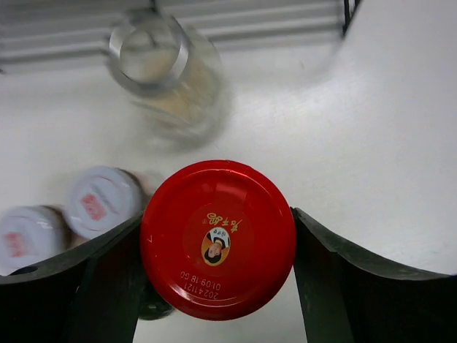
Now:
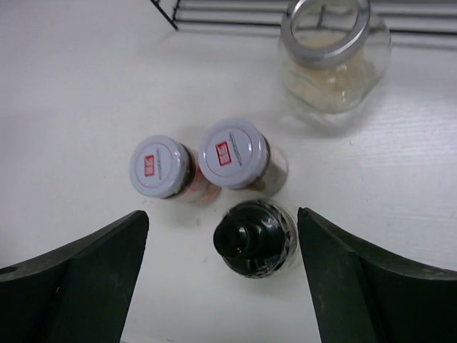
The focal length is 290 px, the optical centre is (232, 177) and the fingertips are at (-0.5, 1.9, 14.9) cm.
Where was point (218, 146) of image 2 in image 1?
[85, 201]
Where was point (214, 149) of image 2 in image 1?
[83, 205]
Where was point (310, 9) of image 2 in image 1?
[130, 43]
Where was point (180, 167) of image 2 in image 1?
[53, 233]
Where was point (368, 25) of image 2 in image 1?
[188, 39]
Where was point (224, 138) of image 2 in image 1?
[88, 192]
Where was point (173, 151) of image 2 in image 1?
[37, 220]
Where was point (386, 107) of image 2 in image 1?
[237, 106]
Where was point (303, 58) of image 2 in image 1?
[144, 90]
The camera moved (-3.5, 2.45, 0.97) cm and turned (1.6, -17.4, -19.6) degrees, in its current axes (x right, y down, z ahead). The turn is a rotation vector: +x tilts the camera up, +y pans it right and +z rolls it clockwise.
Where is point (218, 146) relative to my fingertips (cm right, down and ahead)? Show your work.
In image 1: (85, 201)
Lens distortion: small
Corrected for the turn = (85, 201) rotated by (-1.6, 17.4, 19.6) degrees = (181, 175)
Shift in x = 181 - 218 = -37 px
Pixels from centre = 181 - 232 = -51 px
Depth = (focal length * move right - pixels from centre * move ahead) / shift = (290 * (-3.5) - (-51) * 0.97) / (-37) = (-1015 - (-49.47)) / (-37) = -965.53 / (-37) = 26.1 cm
Right of the camera = (x - centre x) * depth / focal length = (218 - 232) * 26.1 / 290 = -1.3 cm
Down from the camera = (y - centre y) * depth / focal length = (146 - 177) * 26.1 / 290 = -2.8 cm
Offset = (right, down, depth) - fingertips = (-1.3, -2.8, 26.1) - (-0.5, 1.9, 14.9) = (-0.8, -4.7, 11.2) cm
Between the fingers? no
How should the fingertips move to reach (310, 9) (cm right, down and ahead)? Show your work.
In image 1: (130, 43)
Lens distortion: small
Corrected for the turn = (130, 43) rotated by (-1.6, 17.4, 19.6) degrees = (267, 46)
Shift in x = 267 - 310 = -43 px
Pixels from centre = 267 - 232 = 35 px
Depth = (focal length * move right - pixels from centre * move ahead) / shift = (290 * (-3.5) - 35 * 0.97) / (-43) = (-1015 - 33.95) / (-43) = -1048.95 / (-43) = 24.4 cm
Right of the camera: about 6.7 cm
Down from the camera: about -14.3 cm
Offset = (right, down, depth) - fingertips = (6.7, -14.3, 24.4) - (-0.5, 1.9, 14.9) = (7.2, -16.2, 9.5) cm
Between the fingers? no
